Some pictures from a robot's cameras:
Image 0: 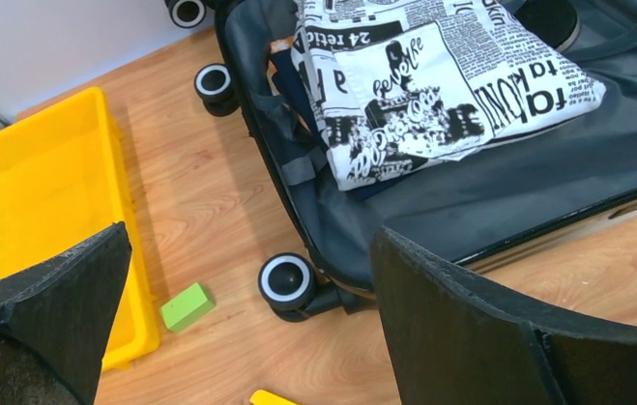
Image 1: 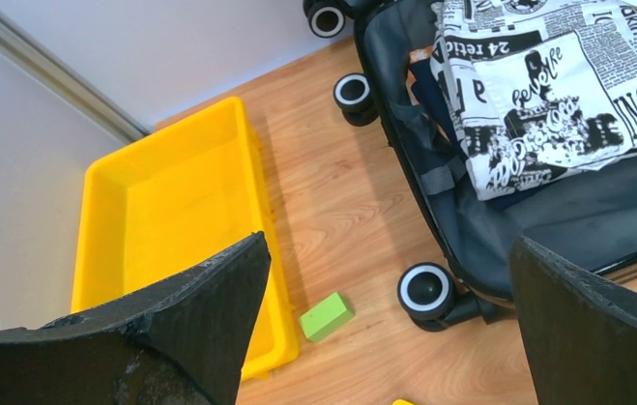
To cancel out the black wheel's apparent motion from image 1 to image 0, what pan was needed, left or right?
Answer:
left
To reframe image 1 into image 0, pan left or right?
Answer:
right
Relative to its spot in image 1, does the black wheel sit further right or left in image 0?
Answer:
left
